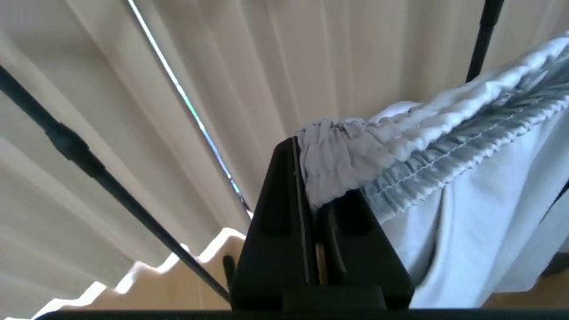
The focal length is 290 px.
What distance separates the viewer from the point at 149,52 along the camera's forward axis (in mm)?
620

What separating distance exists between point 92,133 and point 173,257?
2.106 feet

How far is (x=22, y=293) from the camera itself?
3.318 feet

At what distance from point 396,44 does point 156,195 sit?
81.4cm

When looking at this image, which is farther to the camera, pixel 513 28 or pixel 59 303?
pixel 59 303

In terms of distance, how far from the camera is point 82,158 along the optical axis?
421 mm

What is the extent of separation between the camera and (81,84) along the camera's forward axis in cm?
62.8

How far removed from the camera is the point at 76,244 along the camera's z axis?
95.1cm

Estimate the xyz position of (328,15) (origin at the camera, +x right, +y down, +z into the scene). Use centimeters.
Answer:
(11.4, -33.5, 68.2)

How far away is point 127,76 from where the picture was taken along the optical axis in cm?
67.3

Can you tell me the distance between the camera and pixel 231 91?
76.6 cm

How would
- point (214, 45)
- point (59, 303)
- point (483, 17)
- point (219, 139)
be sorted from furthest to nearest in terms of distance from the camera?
point (59, 303), point (219, 139), point (214, 45), point (483, 17)

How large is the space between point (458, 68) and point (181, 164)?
914mm

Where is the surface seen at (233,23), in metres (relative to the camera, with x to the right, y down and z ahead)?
(-0.102, -0.296, 0.638)

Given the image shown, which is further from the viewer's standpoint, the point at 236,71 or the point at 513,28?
the point at 513,28

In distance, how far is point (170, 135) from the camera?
803 millimetres

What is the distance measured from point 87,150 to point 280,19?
0.498m

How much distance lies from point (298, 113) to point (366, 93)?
0.220 m

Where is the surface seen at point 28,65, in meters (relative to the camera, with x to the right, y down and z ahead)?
(-0.486, -0.179, 0.562)

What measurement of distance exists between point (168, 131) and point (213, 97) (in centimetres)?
16.1

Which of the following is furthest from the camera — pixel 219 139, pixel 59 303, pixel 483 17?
pixel 59 303

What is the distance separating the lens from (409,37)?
786 millimetres
